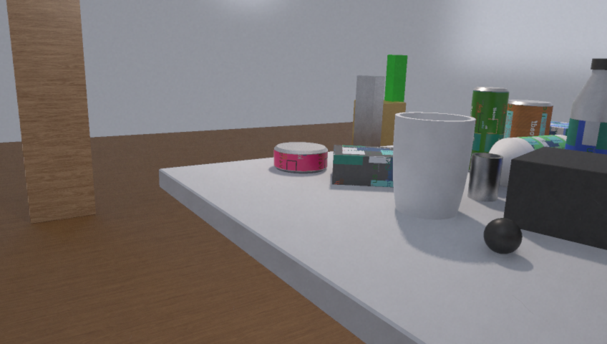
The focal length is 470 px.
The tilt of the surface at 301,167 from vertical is 0 degrees.
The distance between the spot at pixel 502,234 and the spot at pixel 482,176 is 19 centimeters.
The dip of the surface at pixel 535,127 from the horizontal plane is 90 degrees.
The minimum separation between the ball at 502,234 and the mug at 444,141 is 7 centimeters.
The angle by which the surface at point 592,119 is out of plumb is 1 degree.
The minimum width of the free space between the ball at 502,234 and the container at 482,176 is 16 centimeters.
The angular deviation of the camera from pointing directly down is 77 degrees.
